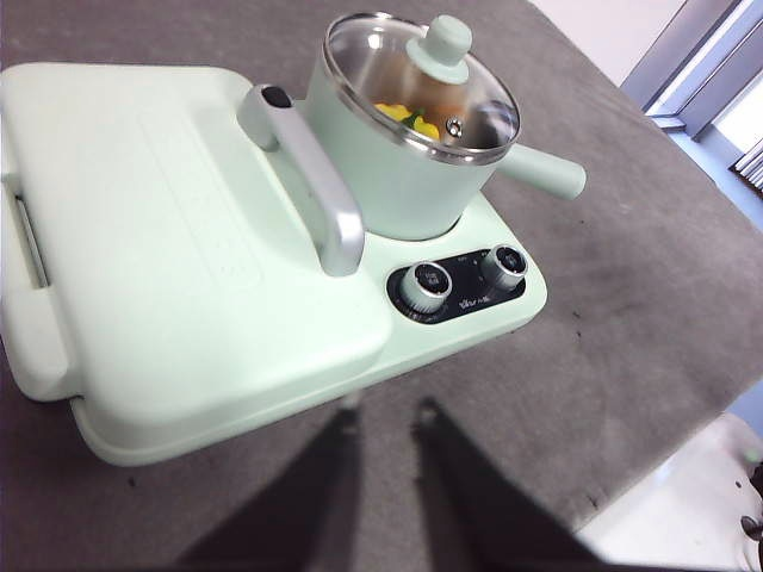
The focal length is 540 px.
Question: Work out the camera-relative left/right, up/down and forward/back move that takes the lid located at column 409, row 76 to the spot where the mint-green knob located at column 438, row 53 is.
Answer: Right: 0.019 metres, then up: 0.013 metres, then back: 0.006 metres

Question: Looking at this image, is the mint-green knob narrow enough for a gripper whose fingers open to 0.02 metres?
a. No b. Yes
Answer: a

